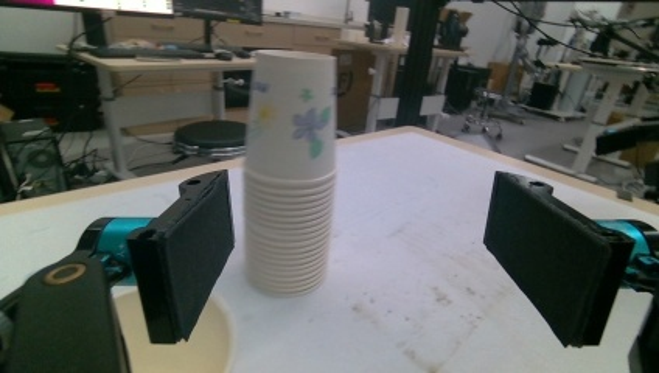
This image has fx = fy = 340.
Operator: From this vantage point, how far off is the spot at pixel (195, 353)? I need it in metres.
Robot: I'd say 0.216 metres.
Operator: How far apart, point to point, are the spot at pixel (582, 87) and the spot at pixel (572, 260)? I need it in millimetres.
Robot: Straight line: 5696 millimetres.
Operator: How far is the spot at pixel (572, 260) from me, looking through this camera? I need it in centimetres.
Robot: The spot at pixel (572, 260) sits about 7.1 centimetres away.
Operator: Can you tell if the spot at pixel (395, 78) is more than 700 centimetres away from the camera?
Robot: Nope.
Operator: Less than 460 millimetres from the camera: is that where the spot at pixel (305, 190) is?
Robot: Yep.
